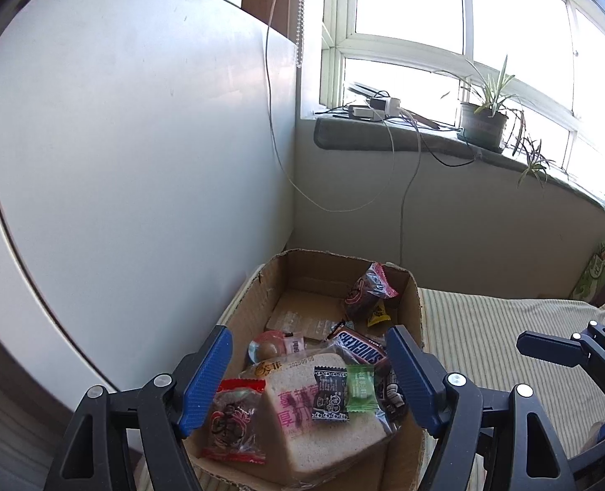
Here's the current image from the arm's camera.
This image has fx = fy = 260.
**How far into the scene is the red packet at [232, 421], counting from the camera? Roughly is fine.**
15 cm or so.

**Is the distance from the camera to the bagged bread slice at [335, 434] greater than the distance to the green candy at [361, 388]?**
no

**Could you check if the red seal at [369, 293] is closer to the camera than 37 cm?**
yes

**Looking at this photo, what's the depth of the windowsill at [370, 135]? Roughly is fine.**
56 cm or so.

**How much distance separates the camera from the potted plant at [485, 118]? Roughly is fine.**
47 cm from the camera.

**So is the white panel at [128, 152] further from the camera than 22 cm, would you say?**
no

**Depth to the black candy at [329, 394], please. Roughly is fine.**
The depth is 17 cm.

**what depth is the cardboard box at [410, 313] at
Roughly is fine.**
Close to 25 cm.

